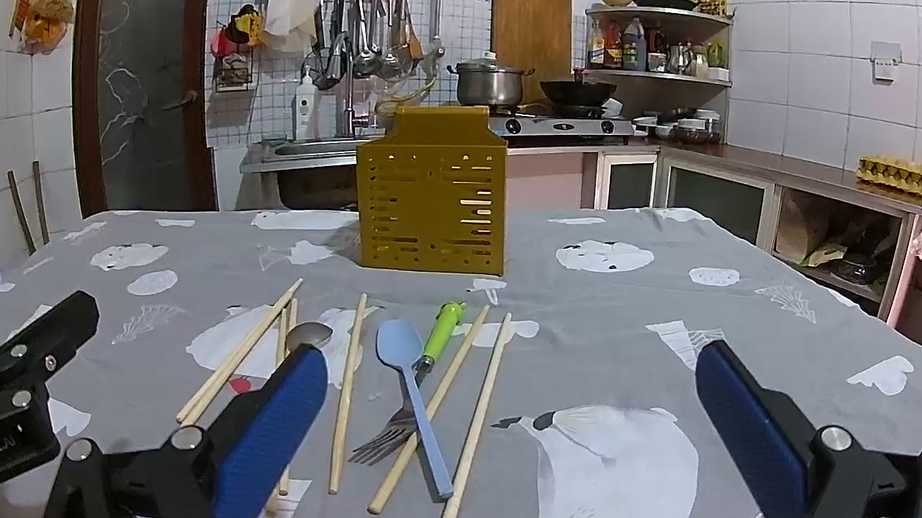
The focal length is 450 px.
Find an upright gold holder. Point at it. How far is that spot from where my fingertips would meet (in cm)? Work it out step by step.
Where the fingertips would meet: at (512, 336), depth ≈ 12.9 cm
Upright gold holder: at (433, 202), depth ≈ 43.7 cm
Ahead = object depth − fingertip depth = 43.7 − 12.9 = 30.8 cm
Right of the fingertips ≈ -7.5 cm
Down from the fingertips ≈ -4.7 cm
Distance = √(ahead² + right² + down²) = √(30.8² + (-7.5)² + (-4.7)²) = 32.0 cm
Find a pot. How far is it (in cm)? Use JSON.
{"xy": [488, 83], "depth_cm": 153.1}
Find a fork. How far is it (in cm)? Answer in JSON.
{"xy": [392, 437], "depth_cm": 21.8}
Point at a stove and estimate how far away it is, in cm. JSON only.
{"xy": [566, 127], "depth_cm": 158.8}
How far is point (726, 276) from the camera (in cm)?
44.3
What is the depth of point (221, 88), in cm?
126.5
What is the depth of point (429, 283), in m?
0.420
